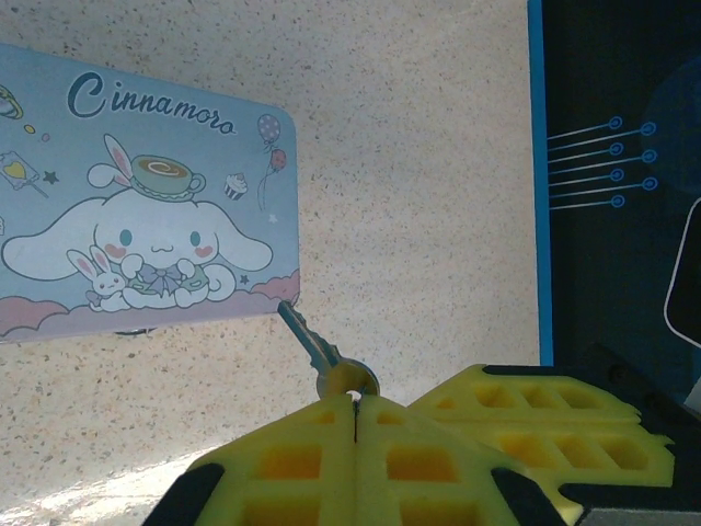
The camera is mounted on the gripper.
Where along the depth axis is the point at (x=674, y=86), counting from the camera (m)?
Approximately 0.545 m.
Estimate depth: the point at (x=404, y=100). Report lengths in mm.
It's roughly 450 mm from the lens.
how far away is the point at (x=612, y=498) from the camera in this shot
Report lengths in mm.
Depth: 81 mm.
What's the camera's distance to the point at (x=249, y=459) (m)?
About 0.065 m from the camera.
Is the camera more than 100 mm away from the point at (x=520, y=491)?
No
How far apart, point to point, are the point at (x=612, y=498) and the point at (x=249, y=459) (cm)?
6.9 cm
